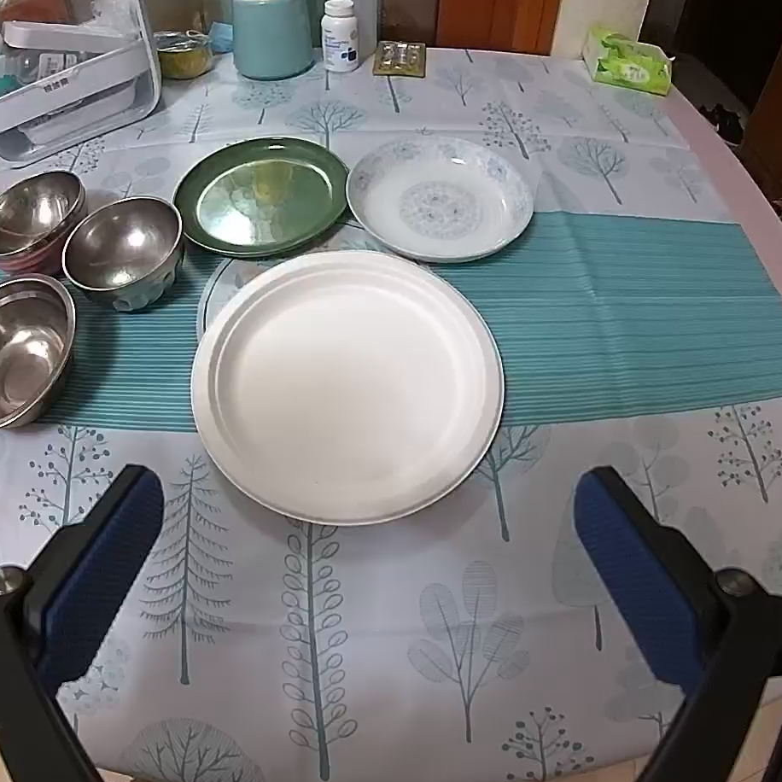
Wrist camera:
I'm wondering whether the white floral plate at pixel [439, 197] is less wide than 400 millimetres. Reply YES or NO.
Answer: YES
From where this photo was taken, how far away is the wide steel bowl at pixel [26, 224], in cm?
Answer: Its depth is about 43.5 centimetres.
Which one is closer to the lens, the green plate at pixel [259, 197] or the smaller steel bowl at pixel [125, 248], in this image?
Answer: The smaller steel bowl sits closer.
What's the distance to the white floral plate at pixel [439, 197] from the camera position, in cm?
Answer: I'd say 50.5 centimetres.
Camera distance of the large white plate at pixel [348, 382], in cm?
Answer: The large white plate at pixel [348, 382] sits about 38.6 centimetres away.
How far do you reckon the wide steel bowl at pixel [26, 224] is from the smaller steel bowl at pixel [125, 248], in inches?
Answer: Roughly 5.2 inches in a straight line.
